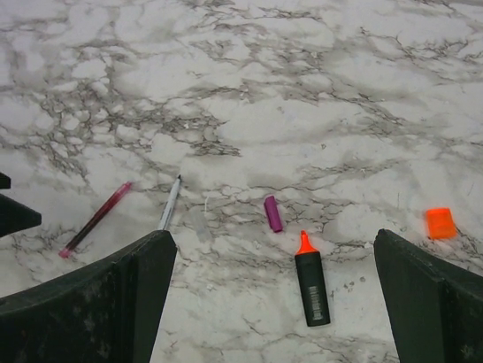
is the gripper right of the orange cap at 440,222 No
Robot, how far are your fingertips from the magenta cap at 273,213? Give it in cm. Around 24.5 centimetres to the magenta cap at 273,213.
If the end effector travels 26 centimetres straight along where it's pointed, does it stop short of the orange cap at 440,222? No
